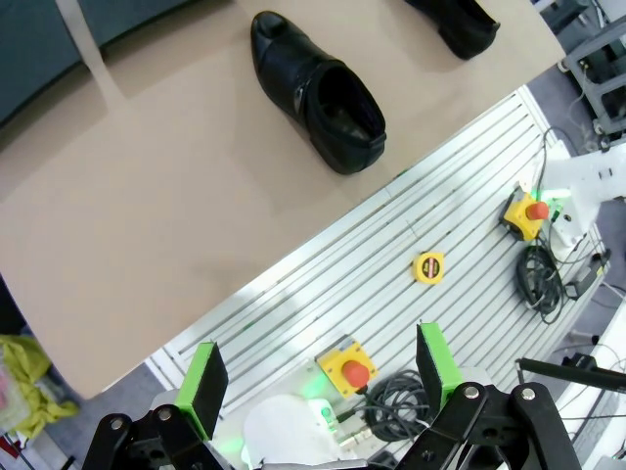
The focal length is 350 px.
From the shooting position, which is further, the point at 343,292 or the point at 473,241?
the point at 473,241

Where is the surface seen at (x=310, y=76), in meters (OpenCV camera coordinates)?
(-0.006, -0.192, 0.388)

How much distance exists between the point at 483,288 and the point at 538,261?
16.6 centimetres

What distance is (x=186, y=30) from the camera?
439 mm

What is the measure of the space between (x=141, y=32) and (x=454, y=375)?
22.20 inches

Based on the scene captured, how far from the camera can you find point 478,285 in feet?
2.260

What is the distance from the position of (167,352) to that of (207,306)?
192 millimetres

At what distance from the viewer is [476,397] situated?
0.092m

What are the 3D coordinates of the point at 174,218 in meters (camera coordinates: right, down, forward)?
(-0.179, -0.028, 0.429)

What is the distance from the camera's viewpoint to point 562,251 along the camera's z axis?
0.729m

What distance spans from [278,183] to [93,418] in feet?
4.538

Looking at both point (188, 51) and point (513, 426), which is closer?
point (513, 426)

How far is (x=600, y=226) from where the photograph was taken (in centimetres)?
177.3

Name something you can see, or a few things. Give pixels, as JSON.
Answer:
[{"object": "shoe", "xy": [318, 93]}]

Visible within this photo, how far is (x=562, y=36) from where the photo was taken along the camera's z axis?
1.914 meters

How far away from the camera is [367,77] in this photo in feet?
1.645

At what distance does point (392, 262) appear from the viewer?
64.4 centimetres

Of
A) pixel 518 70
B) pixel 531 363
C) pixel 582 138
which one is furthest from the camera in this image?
pixel 582 138
